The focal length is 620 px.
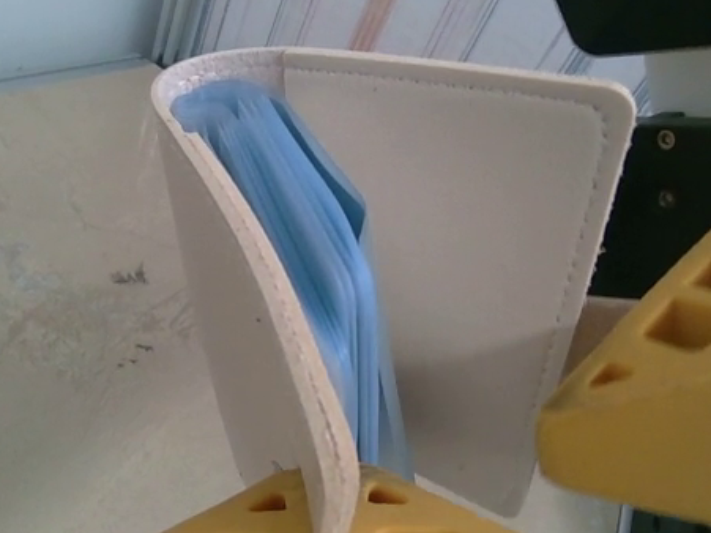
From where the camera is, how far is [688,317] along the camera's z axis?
105 millimetres

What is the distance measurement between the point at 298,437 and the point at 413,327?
54 mm

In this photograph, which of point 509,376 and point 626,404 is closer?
point 626,404

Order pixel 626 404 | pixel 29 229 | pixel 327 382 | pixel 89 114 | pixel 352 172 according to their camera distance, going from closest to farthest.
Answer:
1. pixel 327 382
2. pixel 626 404
3. pixel 352 172
4. pixel 29 229
5. pixel 89 114

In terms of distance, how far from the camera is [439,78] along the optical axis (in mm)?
103

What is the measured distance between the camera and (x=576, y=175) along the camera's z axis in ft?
0.332

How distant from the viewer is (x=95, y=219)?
0.525 meters

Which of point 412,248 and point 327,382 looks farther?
point 412,248

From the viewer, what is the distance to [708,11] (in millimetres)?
131

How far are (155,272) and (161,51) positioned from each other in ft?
1.553

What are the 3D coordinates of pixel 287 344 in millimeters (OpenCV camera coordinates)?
(-8, 9, 72)

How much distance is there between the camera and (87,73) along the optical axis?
725mm

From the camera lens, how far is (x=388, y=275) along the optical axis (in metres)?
0.122

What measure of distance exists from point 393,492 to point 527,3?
0.670m

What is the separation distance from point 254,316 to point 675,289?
7.3 cm

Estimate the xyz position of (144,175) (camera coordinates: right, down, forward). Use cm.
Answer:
(-21.1, -9.0, 60.3)

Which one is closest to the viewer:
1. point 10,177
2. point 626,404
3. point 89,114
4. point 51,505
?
point 626,404

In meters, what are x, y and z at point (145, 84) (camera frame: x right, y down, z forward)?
(-0.259, -0.224, 0.744)

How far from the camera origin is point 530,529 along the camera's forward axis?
46.8cm

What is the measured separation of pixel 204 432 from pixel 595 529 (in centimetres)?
32.1

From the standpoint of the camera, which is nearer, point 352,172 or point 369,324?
point 369,324

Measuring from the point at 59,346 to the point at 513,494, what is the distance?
1.216 feet

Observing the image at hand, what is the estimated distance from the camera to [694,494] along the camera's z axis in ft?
0.320
